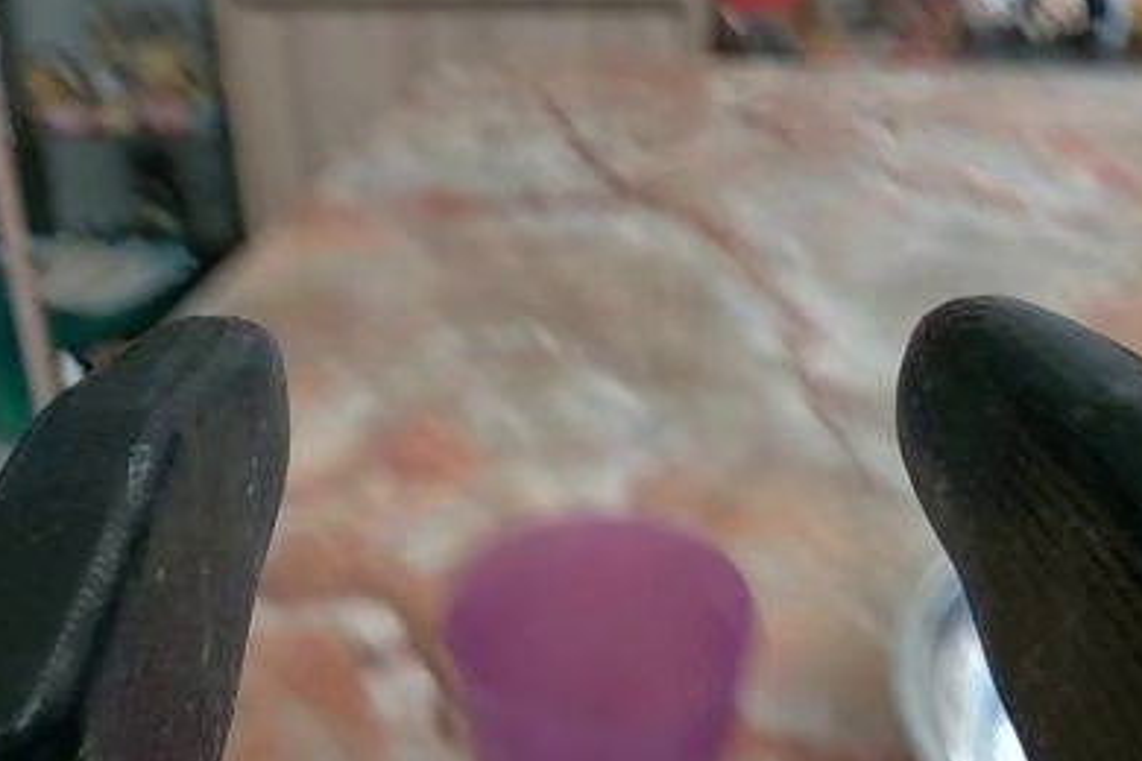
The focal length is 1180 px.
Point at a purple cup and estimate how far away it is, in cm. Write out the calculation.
Pixel: (601, 633)
Edges: (465, 682), (723, 746)
Span in pixels = √((723 - 465)² + (746 - 682)²) = 266 px
True span ≈ 6.0 cm
Depth = focal length × true span / span in pixels = 1180 × 6.0 / 266 = 26.6 cm
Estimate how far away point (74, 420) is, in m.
0.077
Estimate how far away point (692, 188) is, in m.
0.751
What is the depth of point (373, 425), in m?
0.508
